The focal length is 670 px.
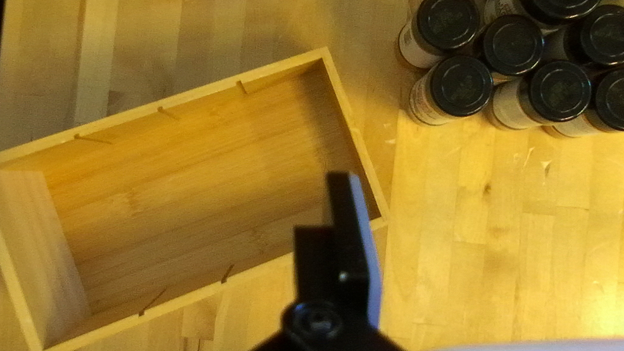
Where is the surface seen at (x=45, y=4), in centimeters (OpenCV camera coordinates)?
(-23.7, -15.2, 57.1)

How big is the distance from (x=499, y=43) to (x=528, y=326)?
0.253 m

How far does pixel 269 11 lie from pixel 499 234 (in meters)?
0.277

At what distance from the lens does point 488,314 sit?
584 mm

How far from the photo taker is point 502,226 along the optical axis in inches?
23.01

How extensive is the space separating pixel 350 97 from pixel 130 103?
0.634 feet

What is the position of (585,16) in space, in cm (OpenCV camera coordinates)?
(19.1, -11.2, 47.6)

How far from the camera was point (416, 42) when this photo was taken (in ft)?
1.678

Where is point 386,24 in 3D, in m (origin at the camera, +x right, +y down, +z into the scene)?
(0.065, -0.132, 0.581)

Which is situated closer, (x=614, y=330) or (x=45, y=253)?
(x=45, y=253)

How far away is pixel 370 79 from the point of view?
581 millimetres

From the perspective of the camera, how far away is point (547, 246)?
58.6 centimetres

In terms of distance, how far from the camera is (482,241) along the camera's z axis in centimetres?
58.4

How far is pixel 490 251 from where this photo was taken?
0.584 metres

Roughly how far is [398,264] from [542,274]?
4.84 inches

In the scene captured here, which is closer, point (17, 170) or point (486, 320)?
point (17, 170)

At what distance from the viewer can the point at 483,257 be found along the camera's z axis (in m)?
0.584

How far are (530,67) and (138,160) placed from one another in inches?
12.63

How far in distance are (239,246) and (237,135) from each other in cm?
9.5

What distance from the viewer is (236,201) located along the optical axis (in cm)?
56.8
